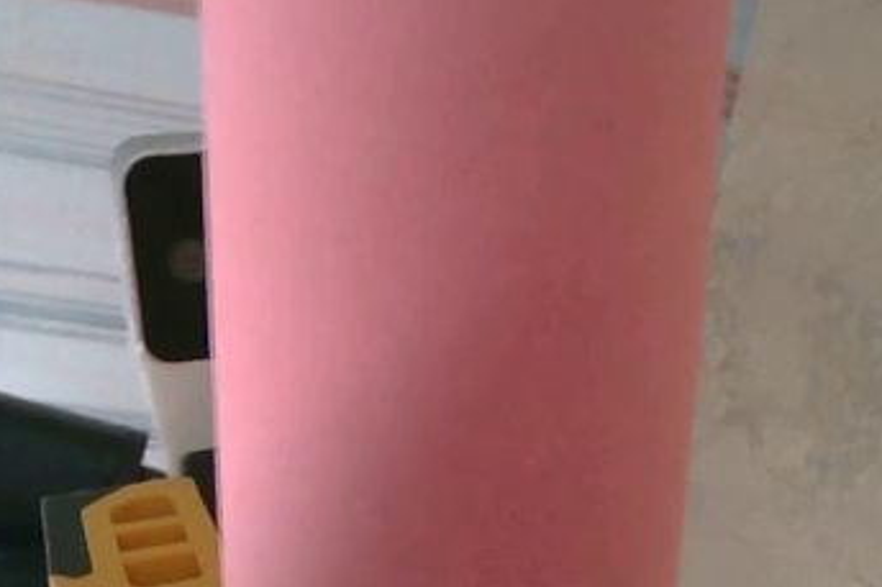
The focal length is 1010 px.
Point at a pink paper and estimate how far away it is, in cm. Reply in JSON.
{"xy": [465, 21], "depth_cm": 4.3}
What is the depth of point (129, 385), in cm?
70.3
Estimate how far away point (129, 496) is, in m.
0.170
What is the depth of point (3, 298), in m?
0.671
